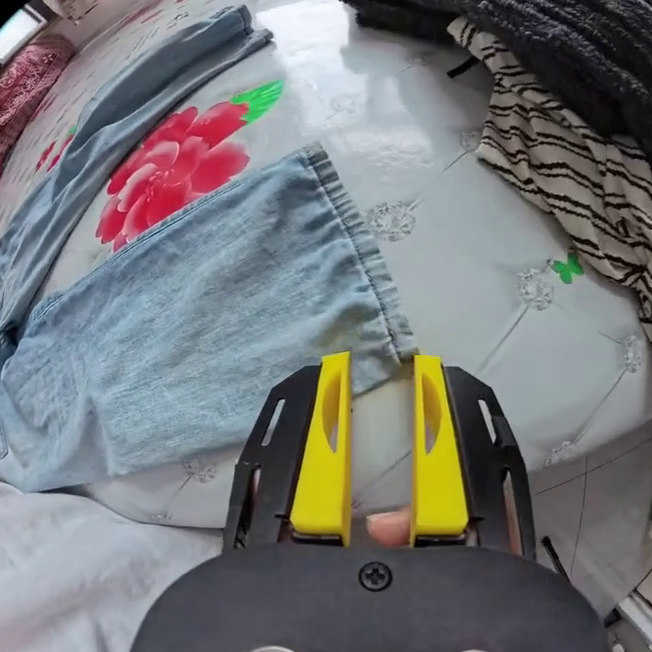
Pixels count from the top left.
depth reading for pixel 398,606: 3.1 centimetres
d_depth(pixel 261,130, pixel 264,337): 3.7 centimetres
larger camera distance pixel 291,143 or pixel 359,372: pixel 291,143
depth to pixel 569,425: 14.1 centimetres
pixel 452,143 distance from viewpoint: 18.4 centimetres
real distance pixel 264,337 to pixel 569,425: 23.3 centimetres
